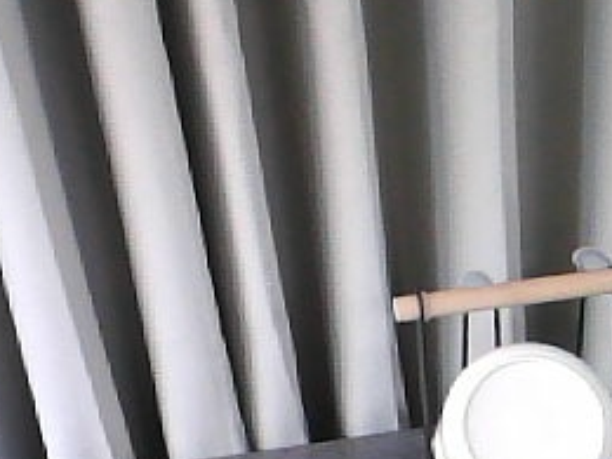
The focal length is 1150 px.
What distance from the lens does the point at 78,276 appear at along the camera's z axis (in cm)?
75.3

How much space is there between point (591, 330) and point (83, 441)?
355 mm

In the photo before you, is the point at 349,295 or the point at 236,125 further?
the point at 349,295

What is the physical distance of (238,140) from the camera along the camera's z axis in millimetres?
707

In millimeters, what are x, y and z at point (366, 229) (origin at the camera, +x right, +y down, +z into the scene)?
(39, 0, 748)

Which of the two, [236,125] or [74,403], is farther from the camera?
[74,403]

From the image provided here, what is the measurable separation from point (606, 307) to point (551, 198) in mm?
102

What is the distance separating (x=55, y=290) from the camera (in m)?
0.744

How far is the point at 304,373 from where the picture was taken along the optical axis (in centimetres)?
81.8

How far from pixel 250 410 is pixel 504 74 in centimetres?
29.4

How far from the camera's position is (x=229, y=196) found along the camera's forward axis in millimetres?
725

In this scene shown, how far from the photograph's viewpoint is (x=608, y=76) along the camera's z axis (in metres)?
0.727

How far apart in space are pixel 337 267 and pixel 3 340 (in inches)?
9.45

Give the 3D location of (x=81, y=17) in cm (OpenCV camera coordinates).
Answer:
(-13.2, -12.4, 68.4)

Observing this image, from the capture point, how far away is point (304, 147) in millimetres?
743

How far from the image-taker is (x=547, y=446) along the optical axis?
571mm

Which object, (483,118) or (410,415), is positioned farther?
(410,415)

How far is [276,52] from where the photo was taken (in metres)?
0.718

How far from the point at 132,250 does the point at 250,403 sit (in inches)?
5.64

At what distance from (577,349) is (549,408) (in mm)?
171

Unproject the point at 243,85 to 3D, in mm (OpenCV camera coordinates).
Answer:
(-37, -86, 697)
